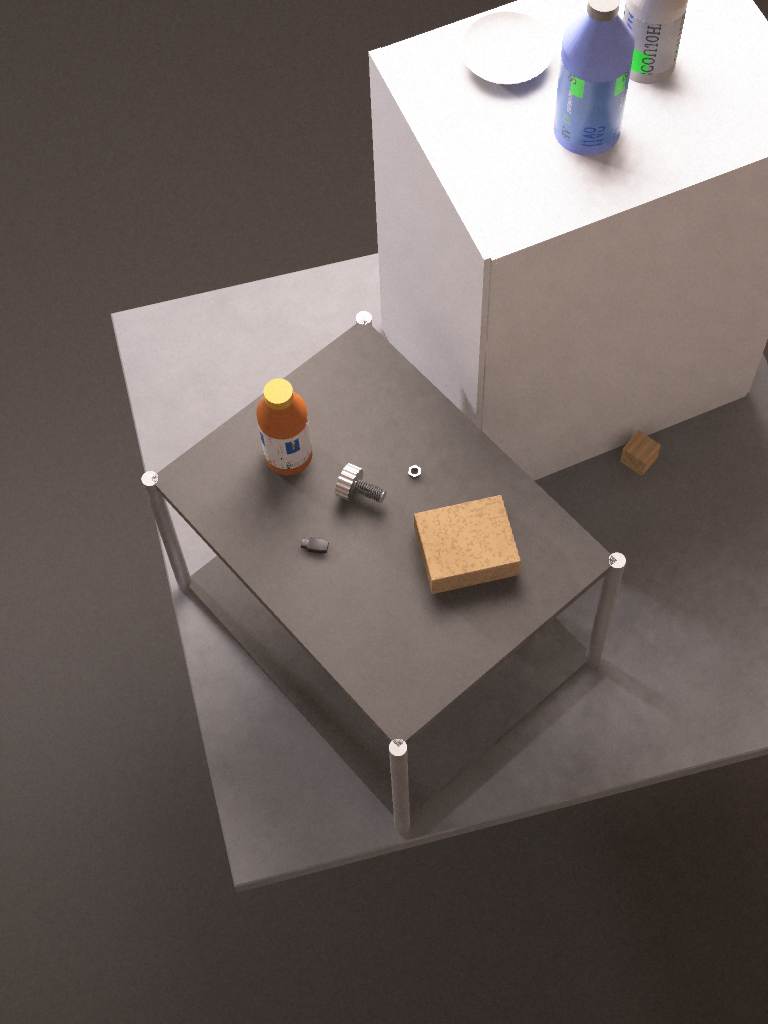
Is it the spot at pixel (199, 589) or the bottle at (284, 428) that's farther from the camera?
spot at pixel (199, 589)
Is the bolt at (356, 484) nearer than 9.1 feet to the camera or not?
Yep.
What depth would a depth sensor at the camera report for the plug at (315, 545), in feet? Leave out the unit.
6
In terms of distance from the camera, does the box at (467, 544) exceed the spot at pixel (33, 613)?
Nope.
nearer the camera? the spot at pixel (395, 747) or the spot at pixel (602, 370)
spot at pixel (395, 747)
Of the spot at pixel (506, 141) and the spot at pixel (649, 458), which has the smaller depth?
spot at pixel (506, 141)
